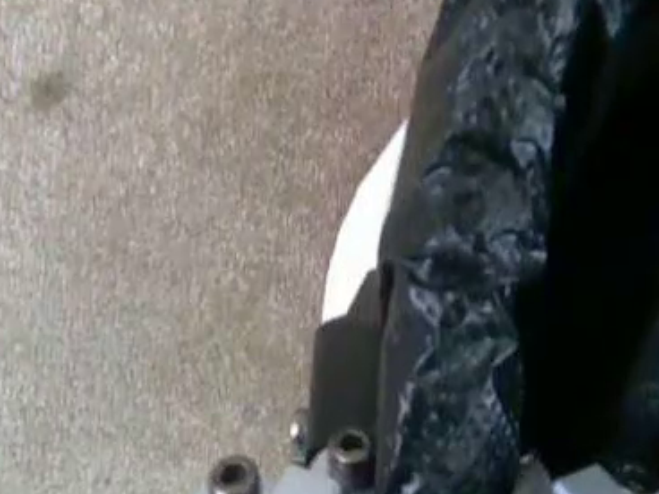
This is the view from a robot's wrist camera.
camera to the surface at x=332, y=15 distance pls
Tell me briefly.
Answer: Relative to the camera, the surface at x=332, y=15 sits at a depth of 12.5 in.
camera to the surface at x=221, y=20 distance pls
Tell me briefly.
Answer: Relative to the camera, the surface at x=221, y=20 sits at a depth of 12.0 in.
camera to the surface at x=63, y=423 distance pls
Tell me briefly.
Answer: Relative to the camera, the surface at x=63, y=423 sits at a depth of 11.1 in.
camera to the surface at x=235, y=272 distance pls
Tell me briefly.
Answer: Relative to the camera, the surface at x=235, y=272 sits at a depth of 11.9 in.
